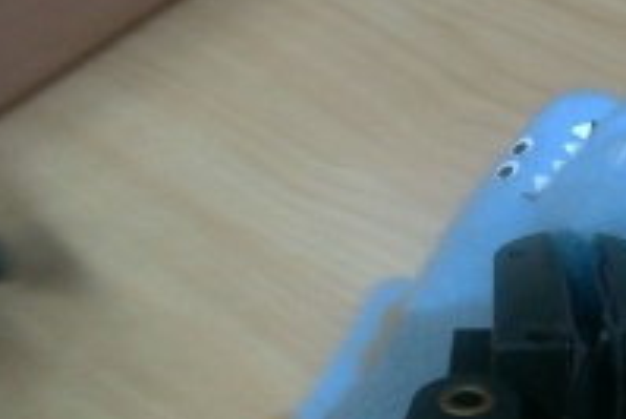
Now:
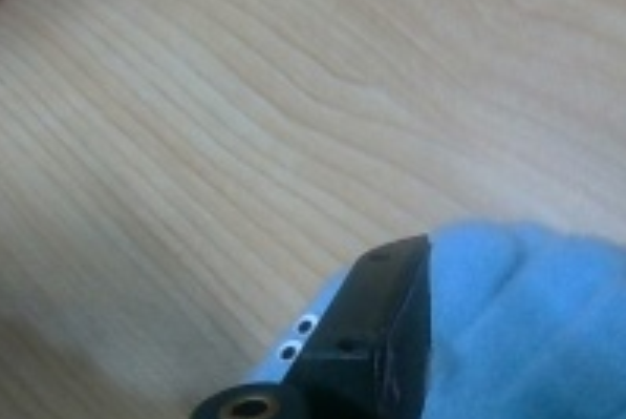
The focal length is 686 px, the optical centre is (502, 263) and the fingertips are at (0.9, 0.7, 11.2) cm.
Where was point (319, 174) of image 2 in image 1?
[326, 232]
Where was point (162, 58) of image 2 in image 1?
[181, 148]
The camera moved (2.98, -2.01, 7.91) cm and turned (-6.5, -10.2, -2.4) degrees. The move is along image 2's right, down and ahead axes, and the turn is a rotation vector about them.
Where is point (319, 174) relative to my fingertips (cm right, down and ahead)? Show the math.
Match in image 1: (326, 232)
Lens distortion: small
With the camera's turn undone = (326, 232) rotated by (6.5, 10.2, 2.4) degrees = (454, 150)
Parallax in x = 454 - 319 = 135 px
Pixels from centre = 454 - 502 = -48 px
Depth = (focal length * move right - pixels from centre * move ahead) / parallax = (686 * 2.98 - (-48) * 7.91) / 135 = (2044.28 - (-379.68)) / 135 = 2423.96 / 135 = 18.0 cm
Right of the camera = (x - centre x) * depth / focal length = (319 - 502) * 18.0 / 686 = -4.8 cm
Down from the camera = (y - centre y) * depth / focal length = (174 - 263) * 18.0 / 686 = -2.3 cm
Offset = (right, down, depth) - fingertips = (-4.8, -2.3, 18.0) - (0.9, 0.7, 11.2) = (-5.7, -3.0, 6.8) cm
Between the fingers? no
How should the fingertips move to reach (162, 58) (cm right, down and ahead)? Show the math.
Match in image 1: (181, 148)
Lens distortion: small
With the camera's turn undone = (181, 148) rotated by (6.5, 10.2, 2.4) degrees = (320, 65)
Parallax in x = 320 - 162 = 158 px
Pixels from centre = 320 - 502 = -182 px
Depth = (focal length * move right - pixels from centre * move ahead) / parallax = (686 * 2.98 - (-182) * 7.91) / 158 = (2044.28 - (-1439.62)) / 158 = 3483.9 / 158 = 22.1 cm
Right of the camera = (x - centre x) * depth / focal length = (162 - 502) * 22.1 / 686 = -11.0 cm
Down from the camera = (y - centre y) * depth / focal length = (58 - 263) * 22.1 / 686 = -6.6 cm
Offset = (right, down, depth) - fingertips = (-11.0, -6.6, 22.1) - (0.9, 0.7, 11.2) = (-11.9, -7.3, 10.9) cm
Between the fingers? no
